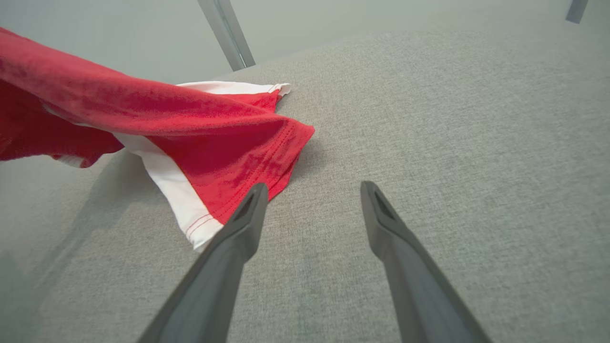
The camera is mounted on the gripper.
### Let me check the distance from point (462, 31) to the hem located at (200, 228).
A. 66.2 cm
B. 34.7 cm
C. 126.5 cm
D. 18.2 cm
B. 34.7 cm

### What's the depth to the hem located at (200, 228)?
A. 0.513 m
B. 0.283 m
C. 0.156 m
C. 0.156 m

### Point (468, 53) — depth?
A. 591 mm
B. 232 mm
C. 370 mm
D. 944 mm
B. 232 mm

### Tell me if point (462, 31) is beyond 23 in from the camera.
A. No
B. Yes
A. No

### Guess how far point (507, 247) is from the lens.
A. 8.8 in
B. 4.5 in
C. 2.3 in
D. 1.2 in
B. 4.5 in

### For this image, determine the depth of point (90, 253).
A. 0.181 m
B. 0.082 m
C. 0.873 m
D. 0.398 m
A. 0.181 m

